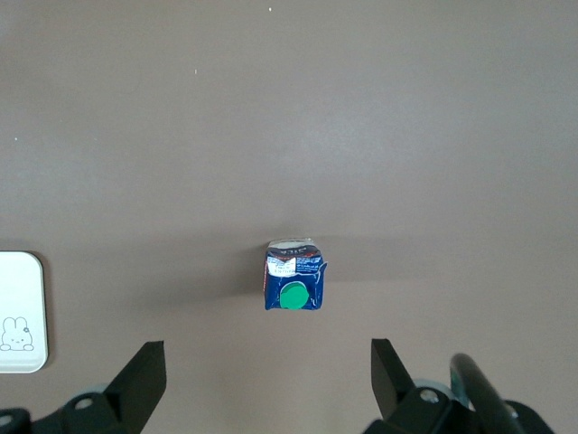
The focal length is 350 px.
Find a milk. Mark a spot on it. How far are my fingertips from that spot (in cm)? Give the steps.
Where the fingertips would meet: pixel (268, 345), depth ~ 16.4 cm
Milk: pixel (294, 286), depth ~ 40.4 cm
Ahead = object depth - fingertip depth = 40.4 - 16.4 = 24.0 cm
Right of the fingertips ~ 1.5 cm
Down from the fingertips ~ 1.8 cm
Distance = sqrt(ahead**2 + right**2 + down**2) = sqrt(24.0**2 + 1.5**2 + 1.8**2) = 24.1 cm
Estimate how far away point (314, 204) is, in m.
0.600
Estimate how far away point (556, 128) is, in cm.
58.4
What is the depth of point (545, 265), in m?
0.611
